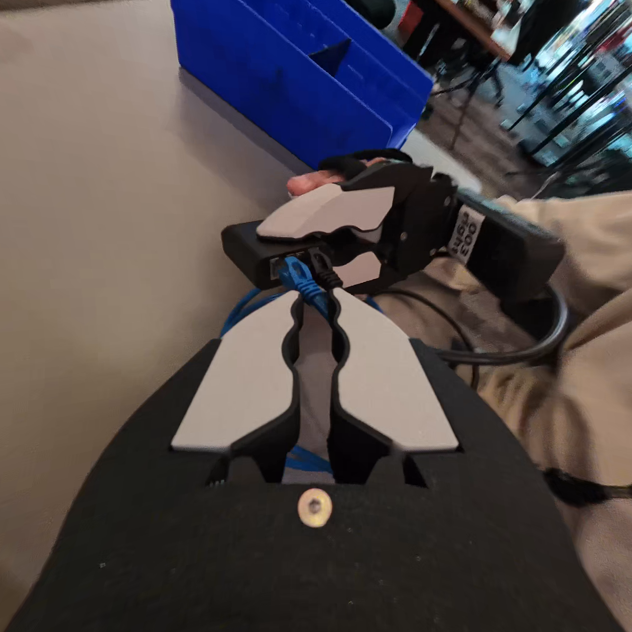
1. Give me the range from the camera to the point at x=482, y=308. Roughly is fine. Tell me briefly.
Roughly 39 centimetres from the viewpoint.
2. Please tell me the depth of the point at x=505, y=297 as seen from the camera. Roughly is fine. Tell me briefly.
Its depth is about 17 centimetres.
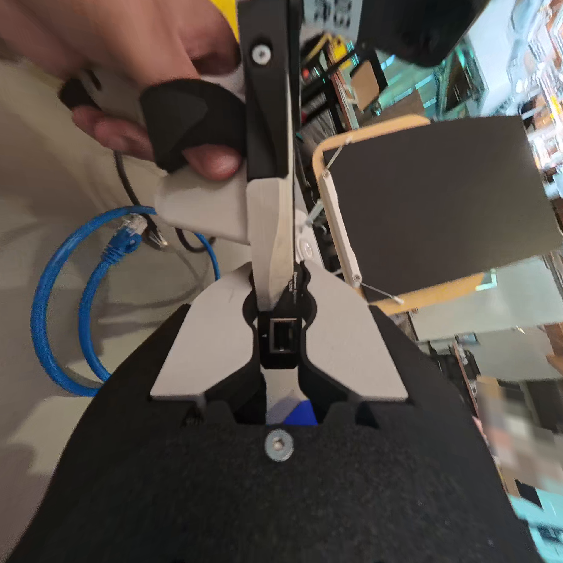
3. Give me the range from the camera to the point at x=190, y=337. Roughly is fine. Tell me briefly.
Roughly 8 centimetres from the viewpoint.
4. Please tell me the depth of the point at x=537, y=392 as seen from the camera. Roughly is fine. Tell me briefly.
Its depth is about 489 centimetres.
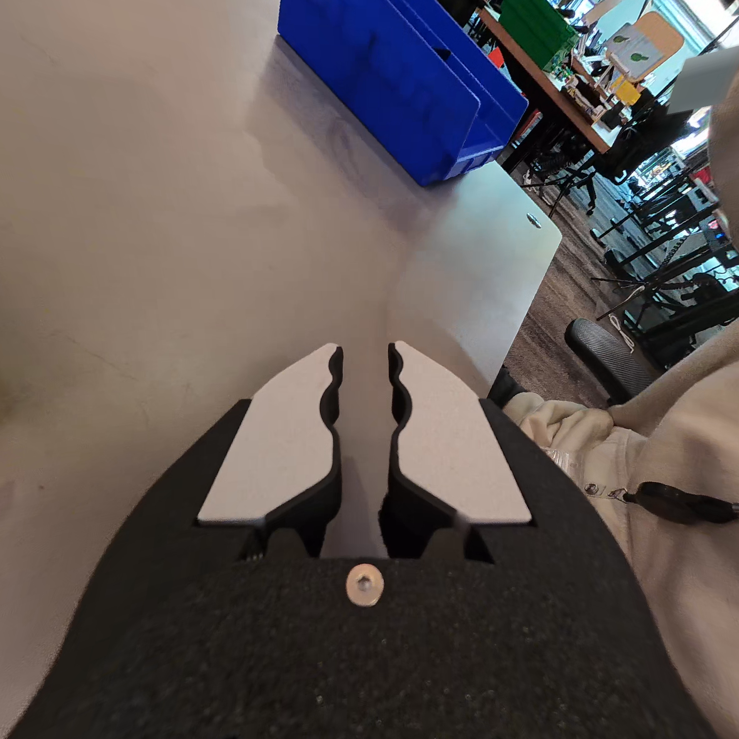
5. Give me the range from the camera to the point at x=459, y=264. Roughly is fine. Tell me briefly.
Roughly 36 centimetres from the viewpoint.
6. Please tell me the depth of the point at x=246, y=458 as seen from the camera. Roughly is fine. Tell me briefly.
Its depth is about 7 centimetres.
